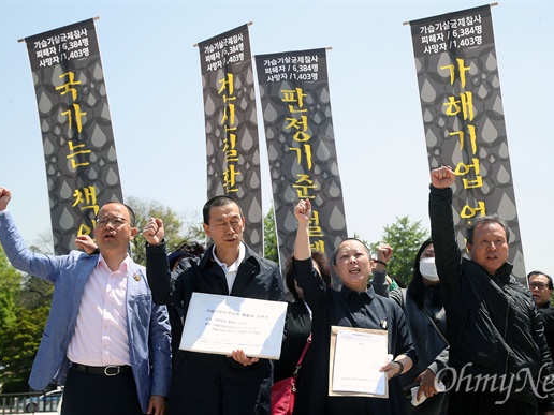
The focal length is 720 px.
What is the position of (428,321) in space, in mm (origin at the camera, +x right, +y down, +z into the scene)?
(1079, 809, 5112)

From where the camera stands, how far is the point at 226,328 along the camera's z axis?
4.13 meters

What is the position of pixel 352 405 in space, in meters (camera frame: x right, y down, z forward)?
(0.44, 1.15, 4.18)

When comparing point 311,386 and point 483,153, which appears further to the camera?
point 483,153

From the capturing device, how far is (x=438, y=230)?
4178 mm

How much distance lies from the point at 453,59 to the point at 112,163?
5875 millimetres

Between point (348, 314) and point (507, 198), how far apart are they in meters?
7.40

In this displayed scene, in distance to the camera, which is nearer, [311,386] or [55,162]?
[311,386]

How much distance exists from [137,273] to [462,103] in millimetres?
8058

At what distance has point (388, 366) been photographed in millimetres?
4247

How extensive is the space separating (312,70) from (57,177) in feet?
16.0

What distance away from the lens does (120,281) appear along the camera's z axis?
15.3 ft

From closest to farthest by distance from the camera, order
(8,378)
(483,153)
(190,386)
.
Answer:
1. (190,386)
2. (483,153)
3. (8,378)

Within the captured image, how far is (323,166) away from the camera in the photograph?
13288 mm

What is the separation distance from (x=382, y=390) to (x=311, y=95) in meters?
9.51

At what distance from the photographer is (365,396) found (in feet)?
13.7

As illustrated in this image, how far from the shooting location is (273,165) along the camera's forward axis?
44.0 ft

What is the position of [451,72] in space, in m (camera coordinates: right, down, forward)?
(2.80, -2.17, 11.52)

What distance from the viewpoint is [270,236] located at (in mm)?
39176

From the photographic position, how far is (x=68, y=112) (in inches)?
488

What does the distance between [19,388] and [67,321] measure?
1383 inches

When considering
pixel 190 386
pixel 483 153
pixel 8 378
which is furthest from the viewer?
pixel 8 378

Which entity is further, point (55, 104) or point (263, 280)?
point (55, 104)
